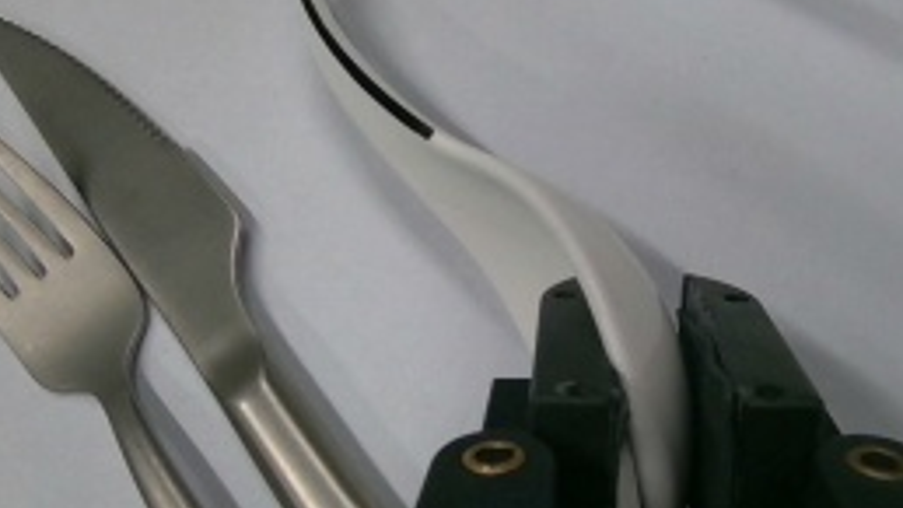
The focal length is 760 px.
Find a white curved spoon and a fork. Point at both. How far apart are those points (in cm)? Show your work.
White curved spoon: at (537, 239), depth ≈ 10.6 cm
Fork: at (57, 299), depth ≈ 13.7 cm
Gap in the image plane ≈ 8.9 cm
Depth gap = 13.7 - 10.6 = 3.1 cm
Distance = sqrt(gap in the image plane^2 + depth gap^2) = sqrt(8.9^2 + 3.1^2) = 9.4 cm
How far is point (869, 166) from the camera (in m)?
0.126
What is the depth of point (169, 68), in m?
0.158
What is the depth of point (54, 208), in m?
0.146
